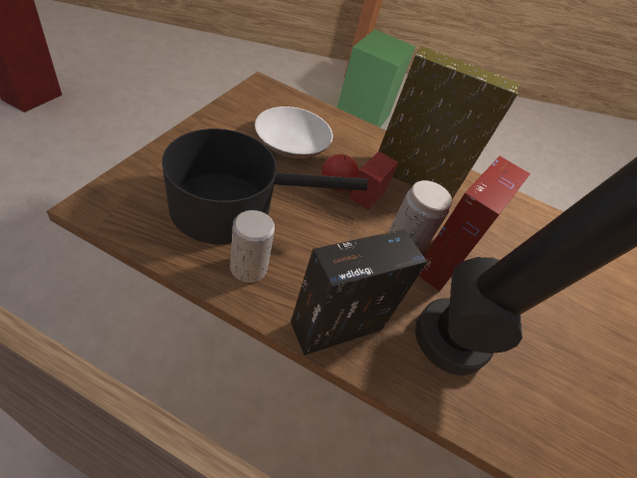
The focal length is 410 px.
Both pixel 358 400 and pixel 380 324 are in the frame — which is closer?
pixel 380 324

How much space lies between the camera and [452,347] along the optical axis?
0.672 meters

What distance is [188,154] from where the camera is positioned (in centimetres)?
79.5

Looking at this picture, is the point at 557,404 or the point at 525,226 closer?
the point at 557,404

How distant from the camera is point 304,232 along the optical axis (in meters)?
0.816

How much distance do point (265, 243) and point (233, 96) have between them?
23.71 inches

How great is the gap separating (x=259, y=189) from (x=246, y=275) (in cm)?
23.7

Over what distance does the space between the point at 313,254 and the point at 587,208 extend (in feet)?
1.069

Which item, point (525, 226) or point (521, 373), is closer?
point (521, 373)

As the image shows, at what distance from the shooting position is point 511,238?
93.4 centimetres

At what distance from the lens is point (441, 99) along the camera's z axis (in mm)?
822

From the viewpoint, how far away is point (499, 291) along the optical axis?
1.853 feet

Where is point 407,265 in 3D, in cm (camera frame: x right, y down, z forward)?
(12.0, 3.6, 54.8)

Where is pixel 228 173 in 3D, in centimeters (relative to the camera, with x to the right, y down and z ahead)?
(-19.3, -14.0, 87.1)

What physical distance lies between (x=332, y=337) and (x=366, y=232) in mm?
285

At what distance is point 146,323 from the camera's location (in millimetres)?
1417

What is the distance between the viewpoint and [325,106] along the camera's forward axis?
114.0 cm
